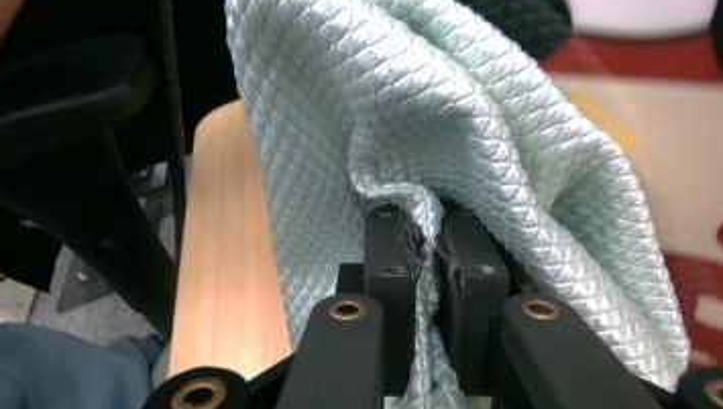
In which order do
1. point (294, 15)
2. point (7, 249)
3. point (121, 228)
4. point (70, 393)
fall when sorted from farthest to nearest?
point (7, 249) → point (121, 228) → point (70, 393) → point (294, 15)

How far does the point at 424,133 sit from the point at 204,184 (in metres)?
0.288

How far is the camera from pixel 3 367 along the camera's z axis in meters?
0.302

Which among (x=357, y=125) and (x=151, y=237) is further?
(x=151, y=237)

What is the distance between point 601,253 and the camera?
0.299ft

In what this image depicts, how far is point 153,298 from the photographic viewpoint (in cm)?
41.4

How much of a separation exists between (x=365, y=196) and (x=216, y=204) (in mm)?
250

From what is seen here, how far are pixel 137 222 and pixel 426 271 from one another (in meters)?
0.352

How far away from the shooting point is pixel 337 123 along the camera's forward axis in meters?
0.088

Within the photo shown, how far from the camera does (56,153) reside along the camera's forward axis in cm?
30.2

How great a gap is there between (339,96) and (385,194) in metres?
0.023

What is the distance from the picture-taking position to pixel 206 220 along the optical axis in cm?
31.3

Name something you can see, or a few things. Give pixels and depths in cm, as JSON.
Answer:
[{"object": "cloth", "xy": [410, 104], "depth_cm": 8.1}]

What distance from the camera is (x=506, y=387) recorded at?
72mm

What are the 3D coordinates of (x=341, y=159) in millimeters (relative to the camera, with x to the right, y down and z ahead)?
(-4, -9, 94)

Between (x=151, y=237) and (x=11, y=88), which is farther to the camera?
(x=151, y=237)

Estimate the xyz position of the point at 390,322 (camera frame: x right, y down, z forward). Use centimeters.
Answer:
(0.5, 2.1, 7.8)

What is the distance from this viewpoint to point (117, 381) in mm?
263
